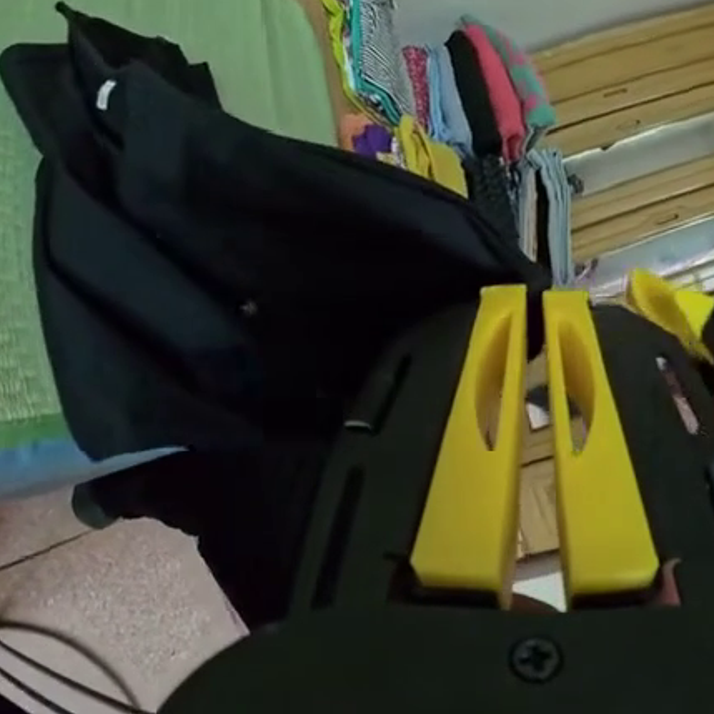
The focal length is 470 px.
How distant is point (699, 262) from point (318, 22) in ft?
3.963

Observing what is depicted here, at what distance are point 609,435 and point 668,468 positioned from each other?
1.2 centimetres

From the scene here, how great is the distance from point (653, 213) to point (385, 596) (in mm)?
1447

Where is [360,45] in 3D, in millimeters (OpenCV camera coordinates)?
(-34, -564, 767)

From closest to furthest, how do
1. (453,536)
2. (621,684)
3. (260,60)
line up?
(621,684), (453,536), (260,60)

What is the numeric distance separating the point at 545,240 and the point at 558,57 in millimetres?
792

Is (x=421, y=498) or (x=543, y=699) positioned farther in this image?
(x=421, y=498)

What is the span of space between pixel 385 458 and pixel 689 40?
1724 millimetres

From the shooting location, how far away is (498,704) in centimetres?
4.5

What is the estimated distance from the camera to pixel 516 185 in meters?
0.984

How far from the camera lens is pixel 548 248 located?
37.82 inches

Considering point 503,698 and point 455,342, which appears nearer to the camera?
point 503,698

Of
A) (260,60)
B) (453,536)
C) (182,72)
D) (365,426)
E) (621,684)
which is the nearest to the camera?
(621,684)

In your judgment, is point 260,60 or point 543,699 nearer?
point 543,699

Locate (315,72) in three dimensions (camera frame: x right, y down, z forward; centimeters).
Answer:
(-9.9, -45.8, 70.8)

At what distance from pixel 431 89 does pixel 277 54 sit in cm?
56.6

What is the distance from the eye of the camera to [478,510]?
71mm

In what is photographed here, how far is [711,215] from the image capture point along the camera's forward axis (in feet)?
3.493

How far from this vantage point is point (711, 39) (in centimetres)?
97.8

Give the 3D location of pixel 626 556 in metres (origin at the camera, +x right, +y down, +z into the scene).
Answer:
(0.037, 0.031, 0.058)

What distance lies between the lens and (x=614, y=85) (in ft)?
3.749

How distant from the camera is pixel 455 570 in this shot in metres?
0.065

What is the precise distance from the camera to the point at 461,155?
1076mm
